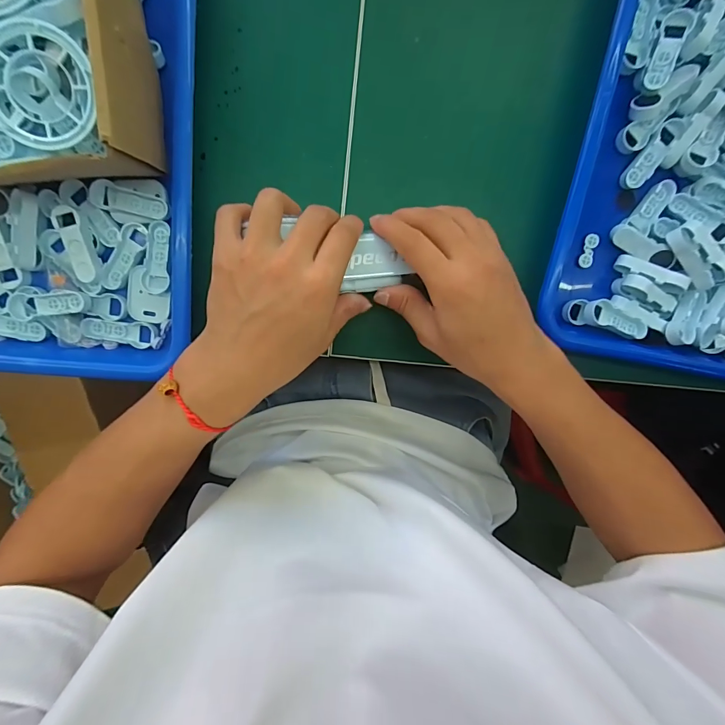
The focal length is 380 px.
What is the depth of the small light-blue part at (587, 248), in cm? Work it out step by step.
Edges: (594, 233), (582, 268)
True size ≈ 2.8 cm
Size in the image = sqrt((594 - 582)^2 + (268 - 233)^2) = 37 px
Depth = focal length * true size / size in the image = 380 * 2.8 / 37 = 28.8 cm
